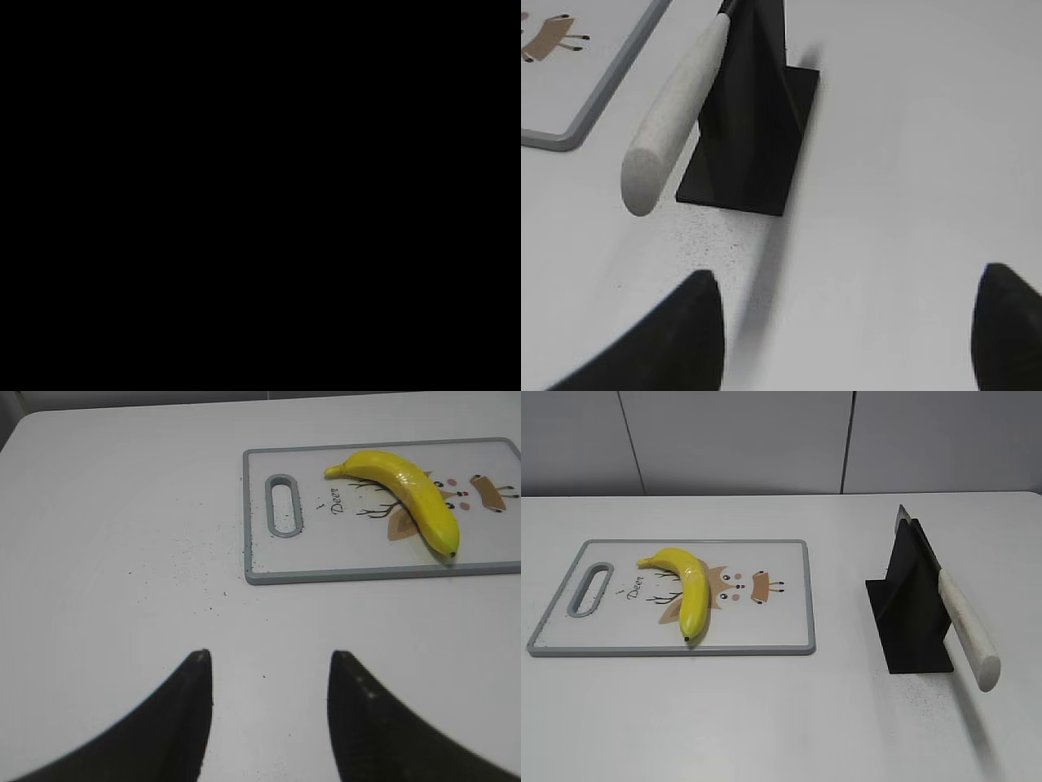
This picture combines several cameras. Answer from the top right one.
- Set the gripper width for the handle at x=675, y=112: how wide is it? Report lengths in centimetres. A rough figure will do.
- 2 centimeters.
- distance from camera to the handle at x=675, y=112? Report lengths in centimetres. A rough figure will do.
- 27 centimeters.
